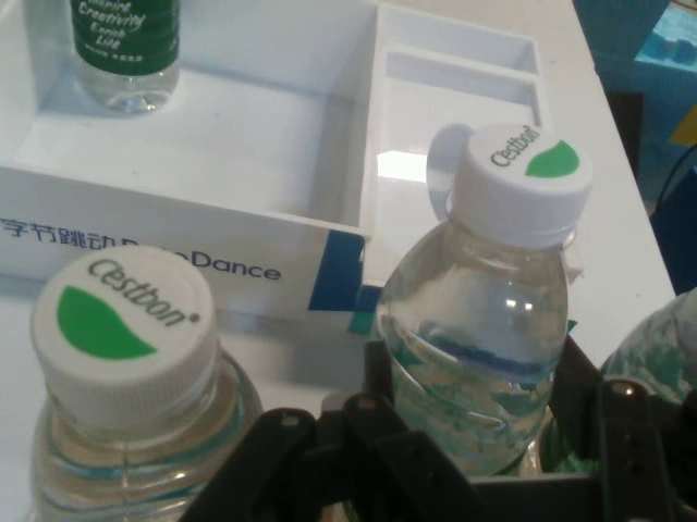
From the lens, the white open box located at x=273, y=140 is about 43.0 cm away.
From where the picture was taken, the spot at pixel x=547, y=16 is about 61.6 cm away.
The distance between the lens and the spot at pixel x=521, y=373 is 16.7 cm.
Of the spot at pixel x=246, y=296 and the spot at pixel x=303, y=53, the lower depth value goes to the spot at pixel x=246, y=296.
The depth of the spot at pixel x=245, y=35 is 43.8 cm.
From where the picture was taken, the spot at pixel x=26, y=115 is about 38.2 cm away.
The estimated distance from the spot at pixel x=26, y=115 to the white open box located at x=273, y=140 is 14.4 cm.
